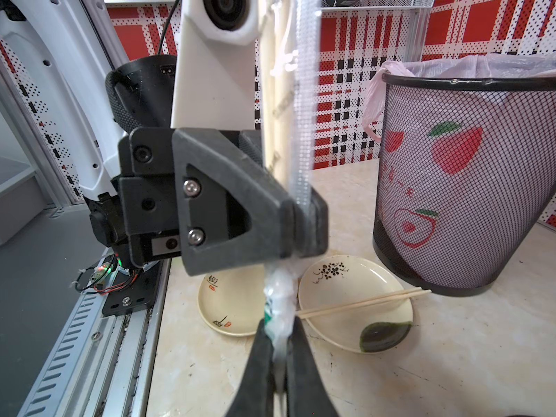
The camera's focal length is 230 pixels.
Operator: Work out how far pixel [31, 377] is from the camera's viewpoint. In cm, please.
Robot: 28.2 centimeters or so.
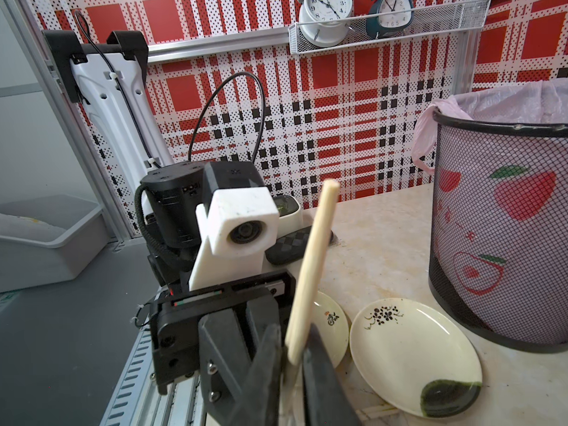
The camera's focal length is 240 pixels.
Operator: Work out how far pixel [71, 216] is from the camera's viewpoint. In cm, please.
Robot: 67.8 centimeters or so.
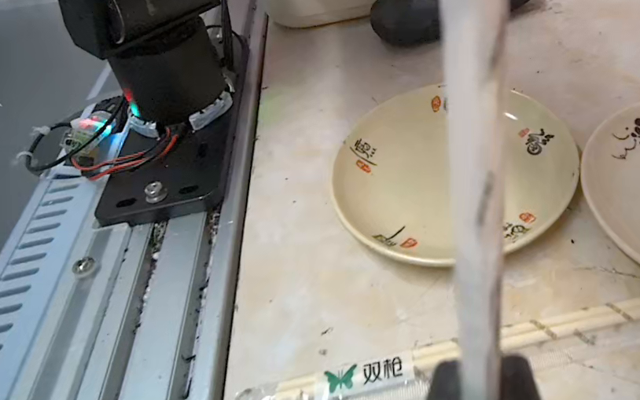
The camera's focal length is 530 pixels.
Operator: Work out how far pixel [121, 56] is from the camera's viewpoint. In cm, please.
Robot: 37.1 centimeters or so.
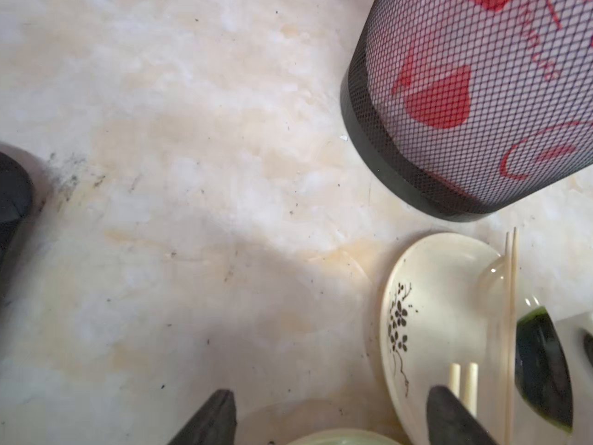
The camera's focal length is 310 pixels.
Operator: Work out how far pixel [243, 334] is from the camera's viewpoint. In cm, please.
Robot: 16.7 centimeters or so.
